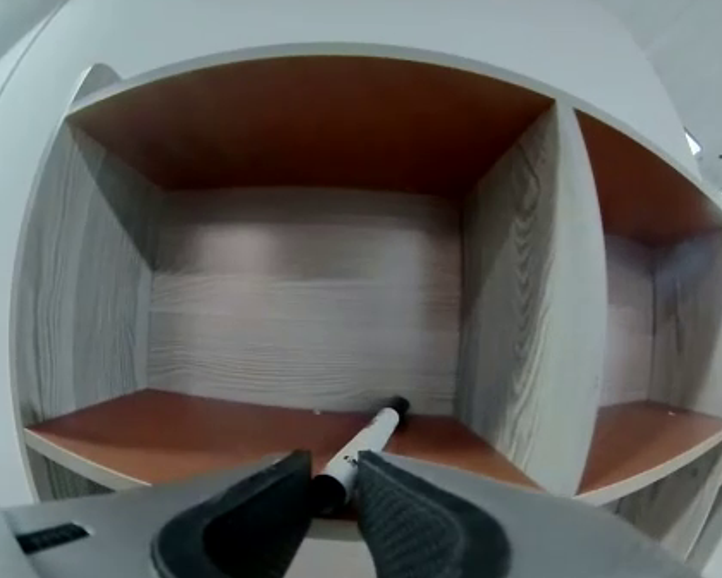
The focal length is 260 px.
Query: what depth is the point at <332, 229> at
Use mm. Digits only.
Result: 233
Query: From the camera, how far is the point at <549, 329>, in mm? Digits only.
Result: 122
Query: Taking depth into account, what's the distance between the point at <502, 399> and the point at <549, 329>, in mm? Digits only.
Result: 59
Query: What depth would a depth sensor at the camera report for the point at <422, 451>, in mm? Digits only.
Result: 140
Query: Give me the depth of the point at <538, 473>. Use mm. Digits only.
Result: 102
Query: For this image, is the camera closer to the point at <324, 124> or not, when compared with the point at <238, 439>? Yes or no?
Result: no
